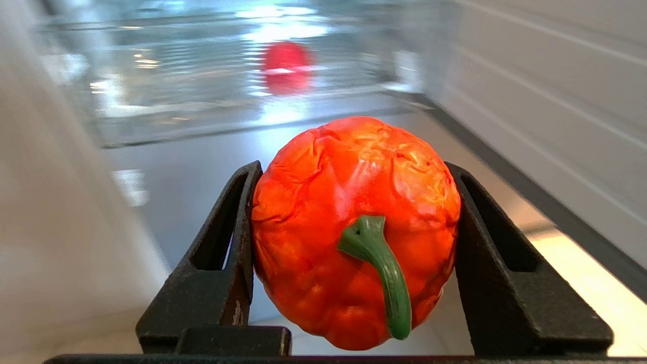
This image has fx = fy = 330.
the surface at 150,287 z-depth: 95.8 centimeters
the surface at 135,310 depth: 101.5 centimeters
